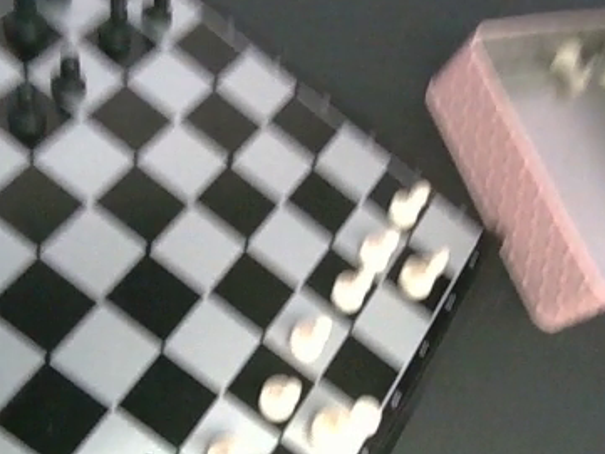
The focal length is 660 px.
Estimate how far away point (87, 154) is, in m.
0.29
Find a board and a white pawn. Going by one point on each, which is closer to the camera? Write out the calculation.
Board: at (98, 305), depth ≈ 27.3 cm
White pawn: at (421, 272), depth ≈ 32.3 cm
Compare the depths: 27.3 < 32.3
Closer to the camera: board
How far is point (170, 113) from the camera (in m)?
0.32
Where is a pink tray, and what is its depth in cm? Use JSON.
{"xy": [577, 176], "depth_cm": 43.2}
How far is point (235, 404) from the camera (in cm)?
27.9
